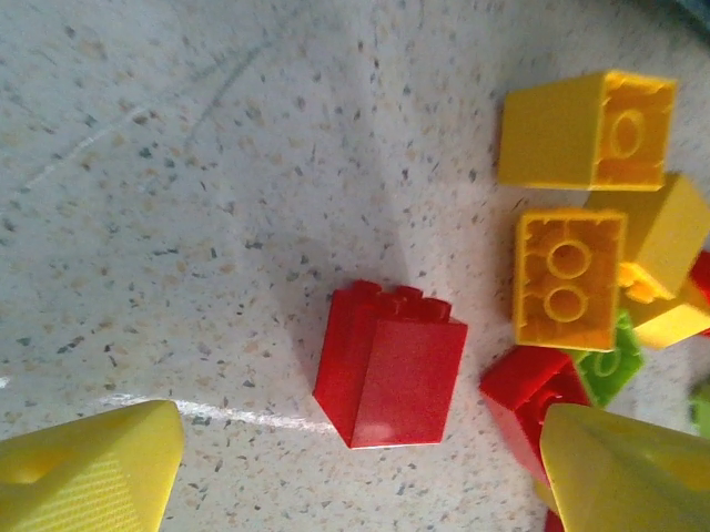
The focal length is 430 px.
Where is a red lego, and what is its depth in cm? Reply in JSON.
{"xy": [393, 346], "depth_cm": 11.8}
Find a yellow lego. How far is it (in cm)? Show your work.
Position in the image: (590, 132)
Endpoints: (585, 189), (589, 76)
Apparent size = √((589 − 585)² + (189 − 76)²) = 113 px
Real size ≈ 3.1 cm
Distance = focal length × real size ÷ apparent size = 430 × 3.1 ÷ 113 = 11.8 cm
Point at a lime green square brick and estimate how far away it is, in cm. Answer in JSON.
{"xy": [605, 371], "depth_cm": 17.4}
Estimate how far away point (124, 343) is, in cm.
12.0
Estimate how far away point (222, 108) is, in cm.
11.8
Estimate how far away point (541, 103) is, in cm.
13.5
